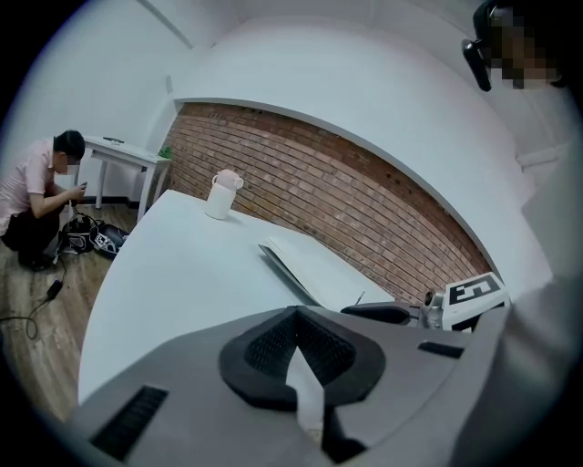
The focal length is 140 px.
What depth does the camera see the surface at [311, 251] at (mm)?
571 mm
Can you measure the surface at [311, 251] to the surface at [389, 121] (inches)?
36.5 in
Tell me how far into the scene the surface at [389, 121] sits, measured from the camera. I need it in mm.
599 mm
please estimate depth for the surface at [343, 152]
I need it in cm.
80.6 cm
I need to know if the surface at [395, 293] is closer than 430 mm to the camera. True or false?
false
